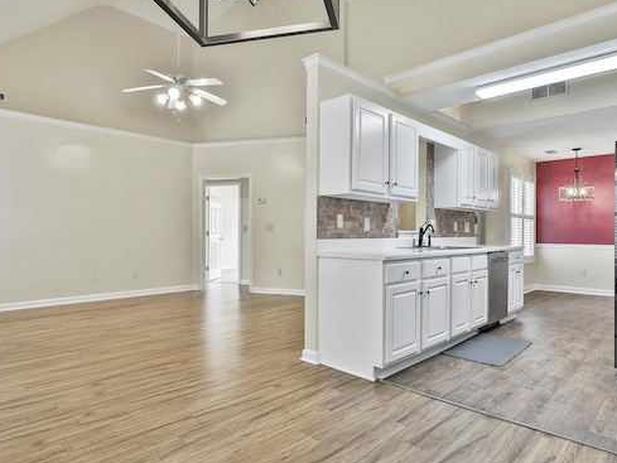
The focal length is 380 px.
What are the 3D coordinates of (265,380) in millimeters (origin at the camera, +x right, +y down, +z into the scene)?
(-328, 1125, 2865)

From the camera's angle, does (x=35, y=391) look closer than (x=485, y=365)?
Yes

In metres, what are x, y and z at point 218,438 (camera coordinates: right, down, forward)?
(-0.49, 1.12, 2.04)

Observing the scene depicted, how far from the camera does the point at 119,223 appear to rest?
20.5ft

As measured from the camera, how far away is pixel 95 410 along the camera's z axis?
2.33m

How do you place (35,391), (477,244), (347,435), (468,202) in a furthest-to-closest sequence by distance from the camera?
1. (477,244)
2. (468,202)
3. (35,391)
4. (347,435)

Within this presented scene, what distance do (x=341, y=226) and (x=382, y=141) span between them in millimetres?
837

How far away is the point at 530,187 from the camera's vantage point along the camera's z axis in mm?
7661

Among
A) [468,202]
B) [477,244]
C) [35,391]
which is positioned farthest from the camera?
[477,244]

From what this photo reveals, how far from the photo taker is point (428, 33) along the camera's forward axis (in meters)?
4.07

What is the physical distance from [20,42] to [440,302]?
593 centimetres

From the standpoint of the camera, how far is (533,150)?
23.0 feet

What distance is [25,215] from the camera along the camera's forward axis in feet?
17.2

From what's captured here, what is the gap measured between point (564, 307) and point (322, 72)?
209 inches

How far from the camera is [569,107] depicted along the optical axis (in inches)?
193

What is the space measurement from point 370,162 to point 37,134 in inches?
194

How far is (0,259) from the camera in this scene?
503cm

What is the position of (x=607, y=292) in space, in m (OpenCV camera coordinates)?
(5.41, 1.10, 7.19)

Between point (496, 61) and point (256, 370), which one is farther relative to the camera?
point (496, 61)

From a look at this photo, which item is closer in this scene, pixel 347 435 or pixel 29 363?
pixel 347 435

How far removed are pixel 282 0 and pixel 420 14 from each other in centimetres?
240

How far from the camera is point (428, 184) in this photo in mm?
4837

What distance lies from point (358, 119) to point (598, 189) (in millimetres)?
6431
